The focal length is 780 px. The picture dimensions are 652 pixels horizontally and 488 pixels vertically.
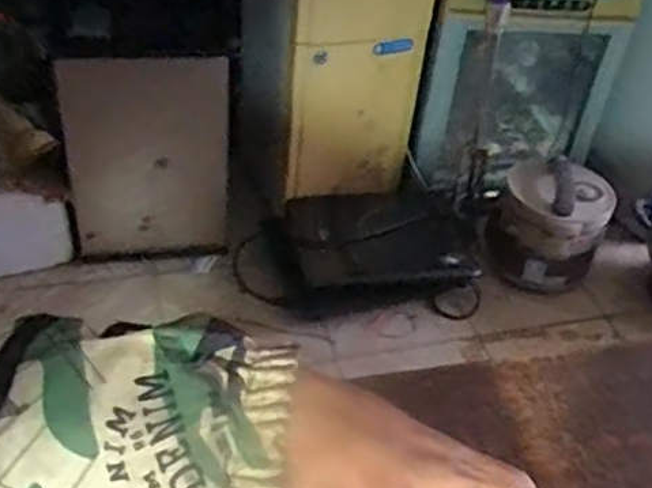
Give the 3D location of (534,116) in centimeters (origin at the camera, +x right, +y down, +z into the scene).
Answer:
(50.3, -30.9, 188.0)

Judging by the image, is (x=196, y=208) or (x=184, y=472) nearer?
(x=184, y=472)

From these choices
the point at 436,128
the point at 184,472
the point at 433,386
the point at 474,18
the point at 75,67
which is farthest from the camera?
the point at 436,128

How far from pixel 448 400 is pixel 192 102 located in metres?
1.126

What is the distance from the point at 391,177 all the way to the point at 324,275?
25.3 cm

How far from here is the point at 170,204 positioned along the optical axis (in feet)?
4.940

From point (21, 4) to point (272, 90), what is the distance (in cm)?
50.2

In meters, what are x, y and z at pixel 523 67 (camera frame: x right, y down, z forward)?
(0.457, -0.410, 1.804)

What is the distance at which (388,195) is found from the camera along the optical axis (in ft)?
5.518

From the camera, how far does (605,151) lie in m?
1.684

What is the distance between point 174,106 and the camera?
1.421 m

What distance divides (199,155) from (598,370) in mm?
1156

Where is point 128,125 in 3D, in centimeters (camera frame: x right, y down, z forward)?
(-34.5, -20.7, 138.5)

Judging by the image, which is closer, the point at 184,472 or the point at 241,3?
the point at 184,472

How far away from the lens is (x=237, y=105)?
145.5 centimetres

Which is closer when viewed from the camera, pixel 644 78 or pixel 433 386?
pixel 433 386

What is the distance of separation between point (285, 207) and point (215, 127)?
0.222 metres

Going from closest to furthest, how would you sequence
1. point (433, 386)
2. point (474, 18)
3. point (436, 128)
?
point (433, 386) < point (474, 18) < point (436, 128)

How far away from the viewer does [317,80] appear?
142.3cm

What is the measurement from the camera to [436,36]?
1.457 meters

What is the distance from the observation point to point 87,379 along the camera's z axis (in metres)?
0.266

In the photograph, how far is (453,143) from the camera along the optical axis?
163.0 cm

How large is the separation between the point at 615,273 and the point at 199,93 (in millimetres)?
931
